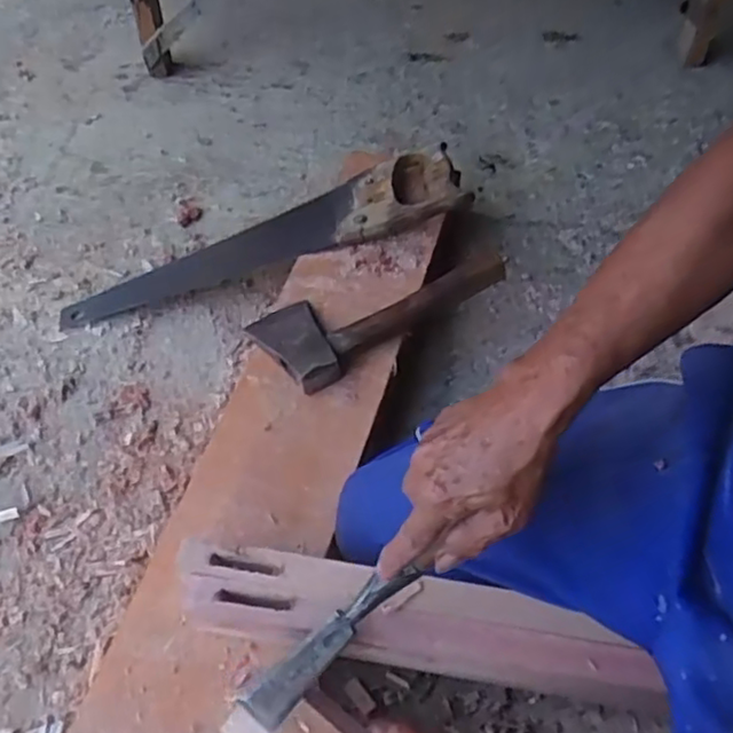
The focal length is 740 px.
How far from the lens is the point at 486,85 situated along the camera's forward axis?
47.22 inches

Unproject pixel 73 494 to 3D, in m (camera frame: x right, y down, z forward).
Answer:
(-0.309, 0.135, 0.778)

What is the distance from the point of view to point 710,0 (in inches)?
43.99

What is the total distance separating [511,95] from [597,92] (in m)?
0.134

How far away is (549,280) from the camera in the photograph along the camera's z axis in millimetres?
951

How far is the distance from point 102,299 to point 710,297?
0.715 meters

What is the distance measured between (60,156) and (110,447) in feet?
1.701

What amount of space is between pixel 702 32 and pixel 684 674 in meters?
1.043

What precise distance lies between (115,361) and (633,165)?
770 millimetres

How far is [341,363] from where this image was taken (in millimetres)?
782

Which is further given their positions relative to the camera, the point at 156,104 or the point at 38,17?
the point at 38,17

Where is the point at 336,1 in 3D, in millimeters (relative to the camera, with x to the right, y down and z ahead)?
(-55, -665, 1345)

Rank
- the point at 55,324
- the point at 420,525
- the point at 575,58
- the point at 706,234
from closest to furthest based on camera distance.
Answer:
the point at 706,234, the point at 420,525, the point at 55,324, the point at 575,58

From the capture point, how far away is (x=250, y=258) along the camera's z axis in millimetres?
898

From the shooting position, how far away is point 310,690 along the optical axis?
22.46 inches

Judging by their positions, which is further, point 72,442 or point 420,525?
point 72,442

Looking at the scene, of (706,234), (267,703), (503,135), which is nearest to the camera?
(706,234)

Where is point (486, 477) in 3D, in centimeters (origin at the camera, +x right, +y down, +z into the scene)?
(7.4, 6.9, 45.8)

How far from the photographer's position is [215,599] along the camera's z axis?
1.933ft

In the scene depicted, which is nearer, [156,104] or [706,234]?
[706,234]

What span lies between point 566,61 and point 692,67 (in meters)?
0.200

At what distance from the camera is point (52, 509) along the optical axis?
0.770 m

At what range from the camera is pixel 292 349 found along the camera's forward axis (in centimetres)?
77.7
